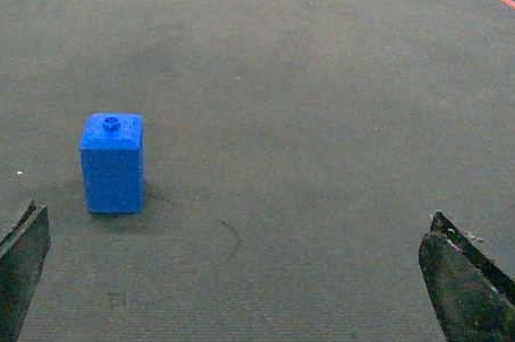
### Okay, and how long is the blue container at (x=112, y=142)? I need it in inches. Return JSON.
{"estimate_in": 3.3}

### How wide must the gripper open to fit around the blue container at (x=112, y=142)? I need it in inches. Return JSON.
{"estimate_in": 1.9}

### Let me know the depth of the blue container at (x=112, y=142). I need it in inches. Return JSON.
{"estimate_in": 13.9}

